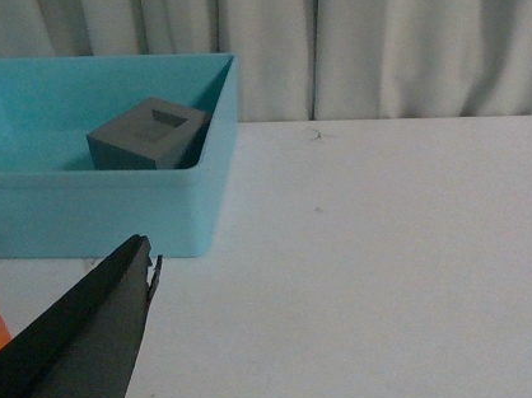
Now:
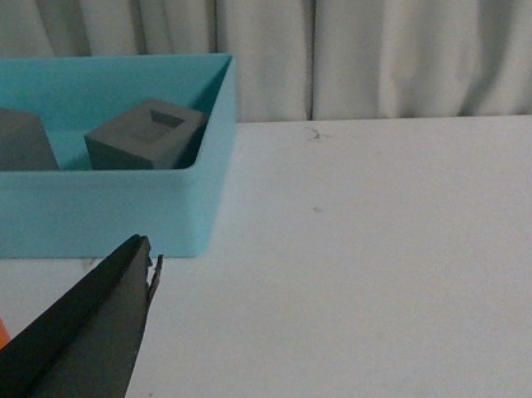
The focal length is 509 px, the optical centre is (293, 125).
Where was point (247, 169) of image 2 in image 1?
[249, 169]
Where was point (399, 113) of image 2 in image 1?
[400, 113]
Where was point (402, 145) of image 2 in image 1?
[404, 145]
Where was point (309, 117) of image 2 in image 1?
[311, 117]
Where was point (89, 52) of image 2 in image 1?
[91, 52]
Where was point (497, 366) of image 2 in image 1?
[499, 368]
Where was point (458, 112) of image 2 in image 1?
[461, 112]
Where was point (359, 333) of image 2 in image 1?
[361, 334]
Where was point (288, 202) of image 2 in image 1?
[290, 202]
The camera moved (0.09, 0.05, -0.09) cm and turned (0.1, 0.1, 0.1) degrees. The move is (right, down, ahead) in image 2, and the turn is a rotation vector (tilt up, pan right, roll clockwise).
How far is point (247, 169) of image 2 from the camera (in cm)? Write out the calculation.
Match in image 1: (249, 169)
Lens distortion: small
With the camera's turn undone = (249, 169) rotated by (-0.1, -0.1, -0.1) degrees = (248, 170)
Disparity in x = 248 - 247 = 1 px, too small to triangulate
Depth ≈ 56.5 cm
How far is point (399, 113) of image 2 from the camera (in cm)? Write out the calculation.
Match in image 1: (400, 113)
Lens distortion: small
With the camera's turn undone = (400, 113) rotated by (-0.1, -0.1, -0.1) degrees = (399, 114)
Disparity in y = 114 - 113 = 1 px, too small to triangulate
Depth ≈ 65.9 cm
